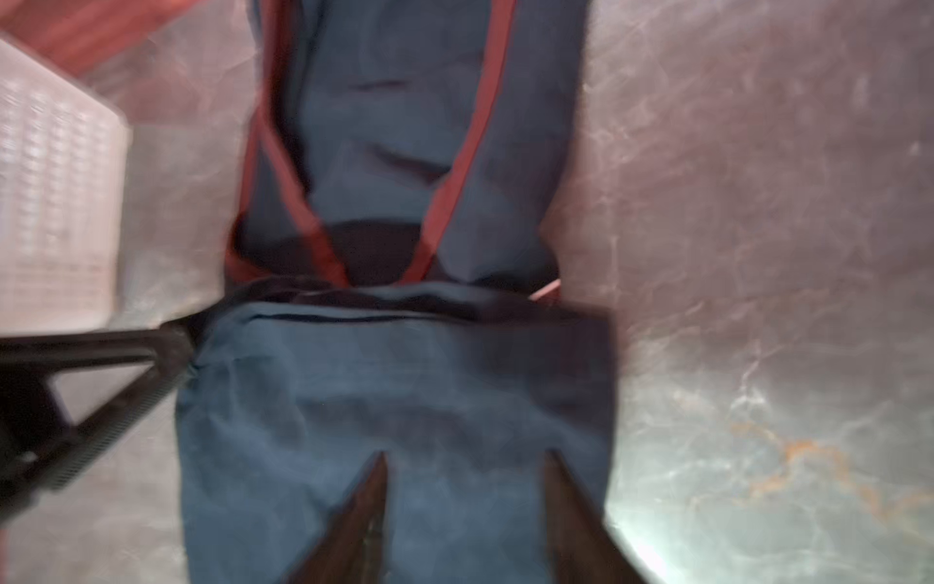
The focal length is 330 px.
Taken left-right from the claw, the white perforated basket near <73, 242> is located 33.5 cm left.
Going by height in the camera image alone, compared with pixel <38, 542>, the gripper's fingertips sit higher.
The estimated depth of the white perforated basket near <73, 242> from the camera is 28.4 cm.
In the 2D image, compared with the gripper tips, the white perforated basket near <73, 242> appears higher.
